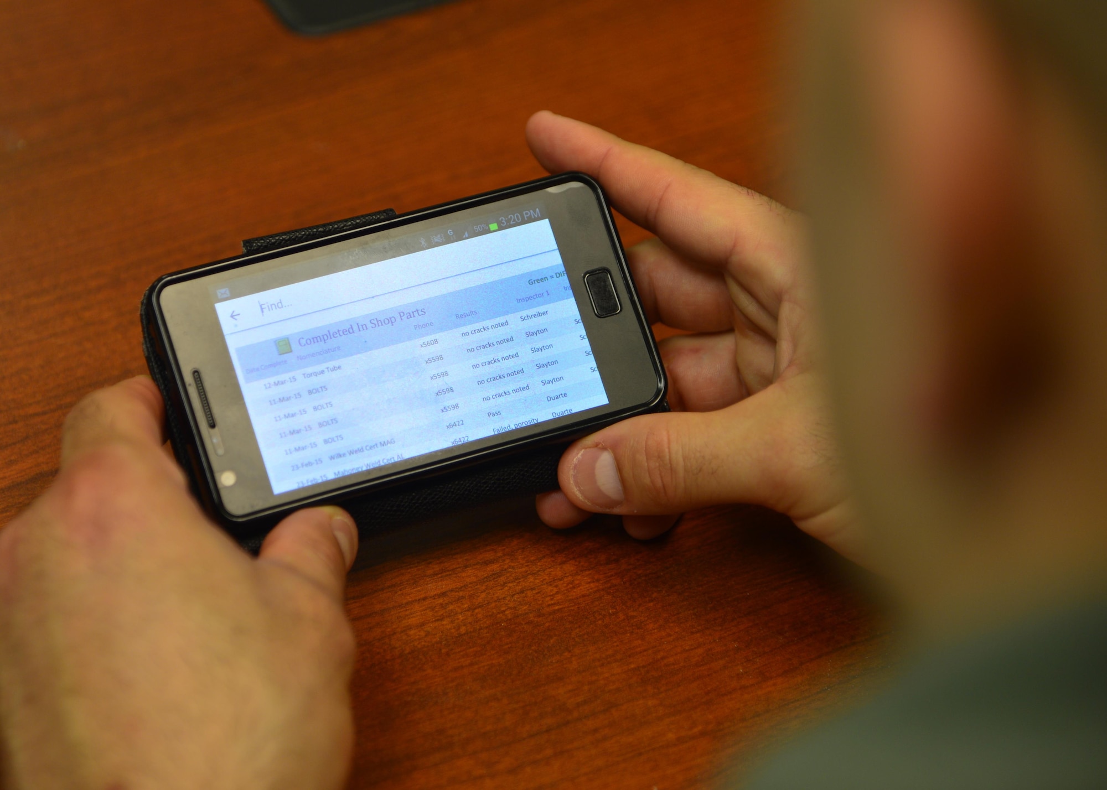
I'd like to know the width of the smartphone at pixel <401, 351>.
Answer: 6.5 centimetres.
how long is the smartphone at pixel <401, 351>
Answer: 12.1 centimetres.
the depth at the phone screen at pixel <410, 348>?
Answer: 24.0 centimetres.
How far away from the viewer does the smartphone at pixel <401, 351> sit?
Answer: 24.0 centimetres.
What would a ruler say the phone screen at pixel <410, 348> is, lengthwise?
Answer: 8.7 centimetres.
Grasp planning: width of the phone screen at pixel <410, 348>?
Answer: 5.6 centimetres.
